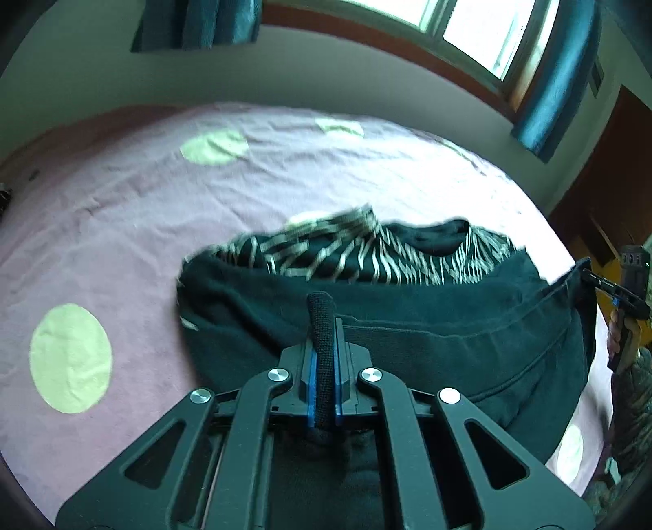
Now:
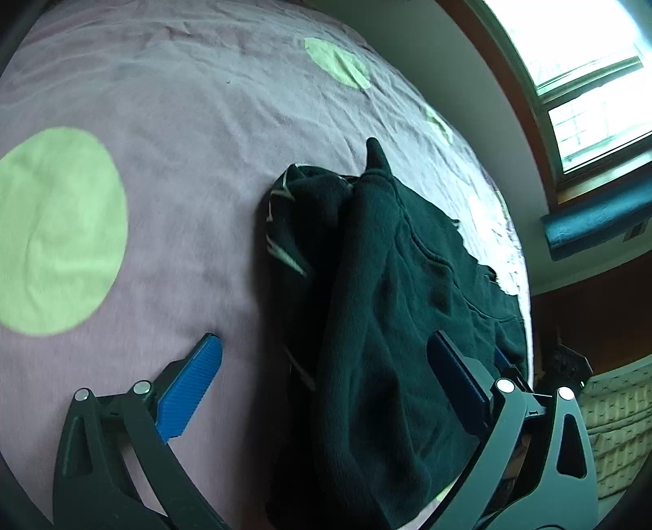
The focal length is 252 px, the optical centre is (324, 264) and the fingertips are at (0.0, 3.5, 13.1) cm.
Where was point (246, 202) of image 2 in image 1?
[167, 301]
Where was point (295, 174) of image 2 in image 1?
[182, 269]
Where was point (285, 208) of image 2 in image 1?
[181, 294]
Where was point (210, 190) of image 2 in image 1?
[145, 304]
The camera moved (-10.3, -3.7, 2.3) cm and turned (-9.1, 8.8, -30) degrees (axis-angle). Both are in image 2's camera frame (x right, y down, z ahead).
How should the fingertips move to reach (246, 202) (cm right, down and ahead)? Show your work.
Same point in image 1: (167, 301)
Lens distortion: too large to triangulate
Estimated depth: about 12.8 cm
Right of the camera: about -4.2 cm
Down from the camera: about -3.3 cm
From the fingertips = (right, down, depth) - fingertips = (-4.2, -3.3, 12.8) - (0.0, 3.5, 13.1) = (-4.2, -6.8, -0.3) cm
If I closed now, would that point be between the fingertips? no
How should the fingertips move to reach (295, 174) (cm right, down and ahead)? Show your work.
Same point in image 1: (182, 269)
Lens distortion: too large to triangulate
Estimated depth: about 13.6 cm
Right of the camera: about -1.7 cm
Down from the camera: about -5.1 cm
From the fingertips = (right, down, depth) - fingertips = (-1.7, -5.1, 13.6) - (0.0, 3.5, 13.1) = (-1.7, -8.6, 0.5) cm
If I closed now, would that point be between the fingertips? no
